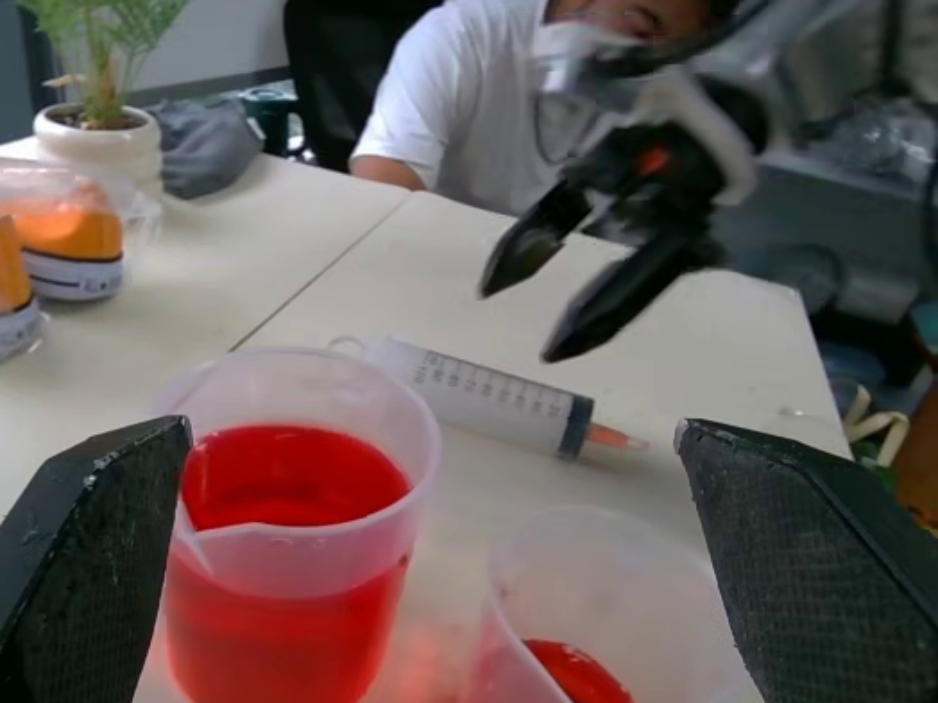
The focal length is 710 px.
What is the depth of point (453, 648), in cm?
27.8
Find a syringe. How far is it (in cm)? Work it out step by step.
Pixel: (480, 399)
Opposite edges: (495, 437), (513, 377)
Span in the image = sqrt((513 - 495)**2 + (437 - 377)**2) = 63 px
Real span ~ 3.5 cm
Distance = focal length * real span / span in the image = 710 * 3.5 / 63 = 39.4 cm
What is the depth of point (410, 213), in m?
0.68
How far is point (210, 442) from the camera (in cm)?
25.5
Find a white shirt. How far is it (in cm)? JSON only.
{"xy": [457, 108], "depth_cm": 90.4}
